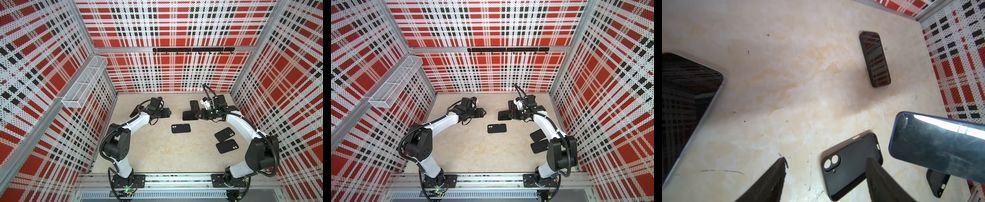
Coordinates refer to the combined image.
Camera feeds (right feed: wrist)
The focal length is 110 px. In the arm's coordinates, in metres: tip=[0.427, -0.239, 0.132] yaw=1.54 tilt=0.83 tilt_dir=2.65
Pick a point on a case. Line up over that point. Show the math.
Case: at (852, 163)
Where the gripper would land: (795, 148)
Error right in the image ≈ 0.121 m
Error up in the image ≈ -0.034 m
Image right, in the arm's axes = (cos(yaw), sin(yaw)) = (cos(1.54), sin(1.54)) = (0.031, 1.000)
Image up, in the arm's axes = (-sin(yaw), cos(yaw)) = (-1.000, 0.031)
Move = error right × image right + error up × image up = 0.121 × (0.031, 1.000) + (-0.034) × (-1.000, 0.031) = (0.038, 0.120) m
Target = tip + move = (0.427, -0.239) + (0.038, 0.120) = (0.465, -0.119) m
Length of the move = √(0.038² + 0.120²) = 0.126 m
Lined up already (within 0.02 m)? 0.126 ≥ 0.02, so no
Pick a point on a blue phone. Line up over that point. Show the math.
Blue phone: at (938, 146)
Where the gripper would land: (795, 148)
Error right in the image ≈ 0.157 m
Error up in the image ≈ 0.006 m
Image right, in the arm's axes = (cos(yaw), sin(yaw)) = (cos(1.54), sin(1.54)) = (0.031, 1.000)
Image up, in the arm's axes = (-sin(yaw), cos(yaw)) = (-1.000, 0.031)
Move = error right × image right + error up × image up = 0.157 × (0.031, 1.000) + 0.006 × (-1.000, 0.031) = (-0.001, 0.157) m
Target = tip + move = (0.427, -0.239) + (-0.001, 0.157) = (0.426, -0.082) m
Length of the move = √((-0.001)² + 0.157²) = 0.157 m
Lined up already (within 0.02 m)? 0.157 ≥ 0.02, so no
